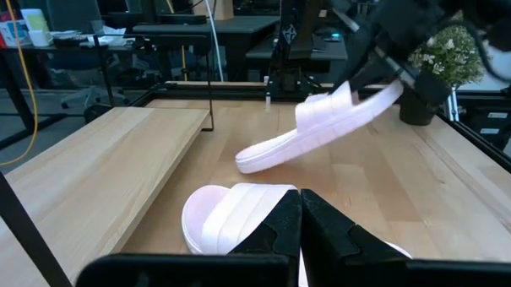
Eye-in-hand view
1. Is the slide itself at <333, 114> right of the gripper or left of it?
Right
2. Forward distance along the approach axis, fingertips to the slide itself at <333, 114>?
Around 9.2in
